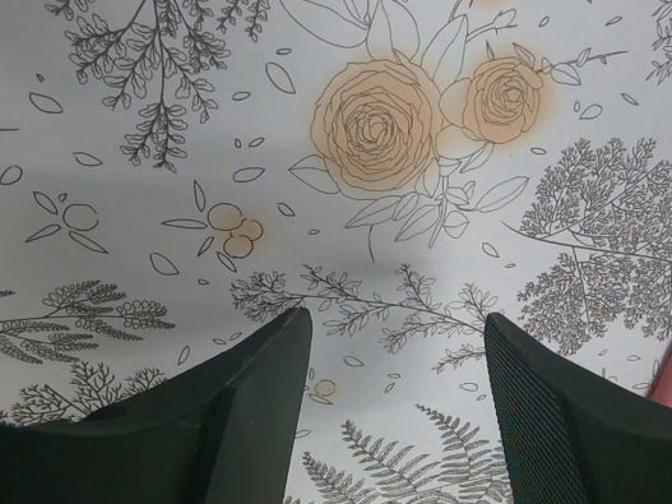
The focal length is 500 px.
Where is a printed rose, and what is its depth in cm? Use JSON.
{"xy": [378, 115], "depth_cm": 14.5}
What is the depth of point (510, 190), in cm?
16.9
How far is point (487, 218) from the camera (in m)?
0.171
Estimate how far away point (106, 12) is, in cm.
11.6
